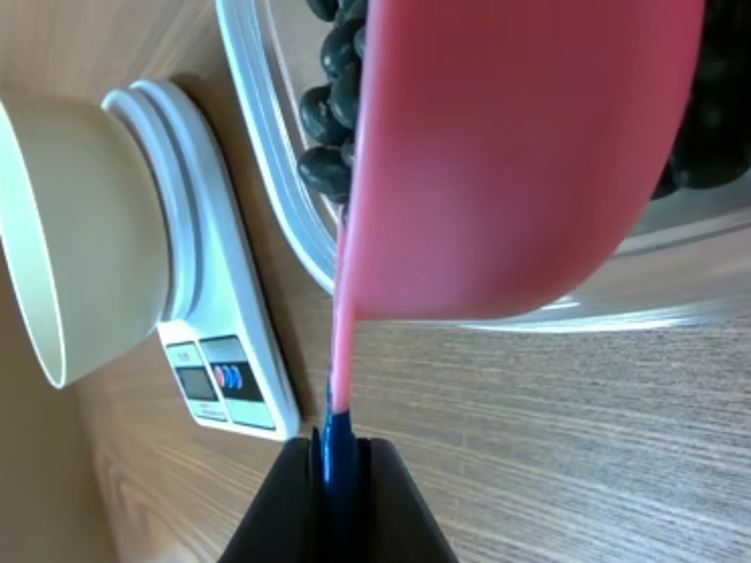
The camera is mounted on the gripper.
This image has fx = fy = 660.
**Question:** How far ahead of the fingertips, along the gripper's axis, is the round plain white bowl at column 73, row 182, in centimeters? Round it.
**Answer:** 21 centimeters

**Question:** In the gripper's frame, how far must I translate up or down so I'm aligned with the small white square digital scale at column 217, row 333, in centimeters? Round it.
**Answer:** down 13 centimeters

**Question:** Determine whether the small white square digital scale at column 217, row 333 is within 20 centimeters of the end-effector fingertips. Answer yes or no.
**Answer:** no

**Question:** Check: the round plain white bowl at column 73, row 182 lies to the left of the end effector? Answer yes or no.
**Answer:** yes

